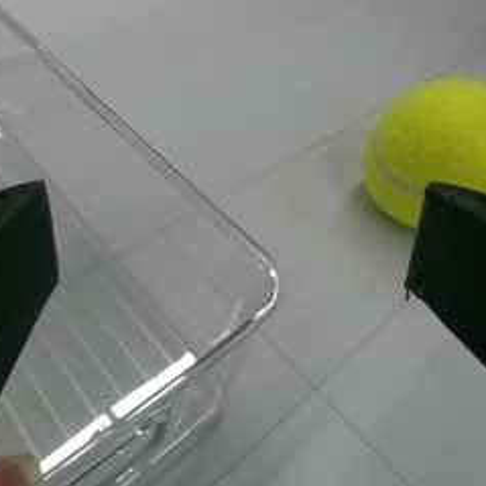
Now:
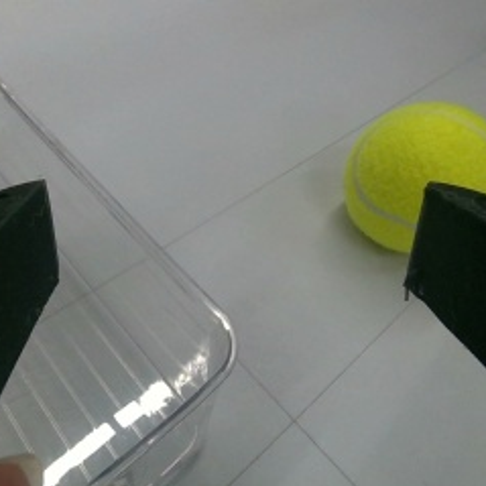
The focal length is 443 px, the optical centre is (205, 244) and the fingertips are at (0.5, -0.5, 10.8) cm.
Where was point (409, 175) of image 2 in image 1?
[433, 147]
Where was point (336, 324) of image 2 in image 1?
[355, 297]
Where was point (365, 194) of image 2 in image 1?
[386, 167]
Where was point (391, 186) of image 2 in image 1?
[414, 158]
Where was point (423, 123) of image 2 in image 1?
[448, 96]
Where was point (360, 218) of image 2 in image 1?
[380, 194]
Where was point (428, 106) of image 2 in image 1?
[452, 81]
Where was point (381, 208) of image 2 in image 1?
[403, 181]
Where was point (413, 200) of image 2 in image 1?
[436, 172]
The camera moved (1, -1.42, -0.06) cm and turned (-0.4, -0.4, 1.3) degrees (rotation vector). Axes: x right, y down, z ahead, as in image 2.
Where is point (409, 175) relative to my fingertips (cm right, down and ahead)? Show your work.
Same point in image 1: (433, 147)
Lens distortion: small
With the camera's turn undone = (433, 147) rotated by (0.4, 0.4, -1.3) degrees = (435, 138)
Disparity in y = 138 - 175 = -37 px
Pixels from centre = 138 - 244 = -106 px
Depth = (focal length * move down - pixels from centre * move ahead) / disparity = (443 * (-1.42) - (-106) * (-0.06)) / (-37) = (-629.06 - 6.36) / (-37) = -635.42 / (-37) = 17.2 cm
Right of the camera = (x - centre x) * depth / focal length = (409 - 205) * 17.2 / 443 = 7.9 cm
Down from the camera = (y - centre y) * depth / focal length = (175 - 244) * 17.2 / 443 = -2.7 cm
Offset = (right, down, depth) - fingertips = (7.9, -2.7, 17.2) - (0.5, -0.5, 10.8) = (7.4, -2.2, 6.4) cm
If I closed now, would that point be between the fingertips? no
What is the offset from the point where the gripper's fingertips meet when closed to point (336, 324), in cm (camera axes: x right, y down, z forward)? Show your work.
Same point in image 1: (355, 297)
Lens distortion: small
With the camera's turn undone = (355, 297) rotated by (0.4, 0.4, -1.3) degrees = (359, 291)
Disparity in y = 291 - 324 = -33 px
Pixels from centre = 291 - 244 = 47 px
Depth = (focal length * move down - pixels from centre * move ahead) / disparity = (443 * (-1.42) - 47 * (-0.06)) / (-33) = (-629.06 - (-2.82)) / (-33) = -626.24 / (-33) = 19.0 cm
Right of the camera = (x - centre x) * depth / focal length = (336 - 205) * 19.0 / 443 = 5.6 cm
Down from the camera = (y - centre y) * depth / focal length = (324 - 244) * 19.0 / 443 = 3.4 cm
Offset = (right, down, depth) - fingertips = (5.6, 3.4, 19.0) - (0.5, -0.5, 10.8) = (5.1, 3.9, 8.2) cm
If I closed now, would that point be between the fingertips? no
